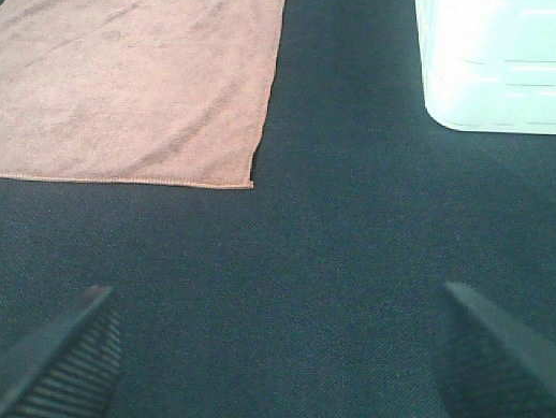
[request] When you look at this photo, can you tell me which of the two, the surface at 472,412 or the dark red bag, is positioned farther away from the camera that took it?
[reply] dark red bag not found
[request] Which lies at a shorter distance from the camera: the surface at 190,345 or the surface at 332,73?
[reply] the surface at 190,345
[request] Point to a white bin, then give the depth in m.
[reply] 510,42, 0.386 meters
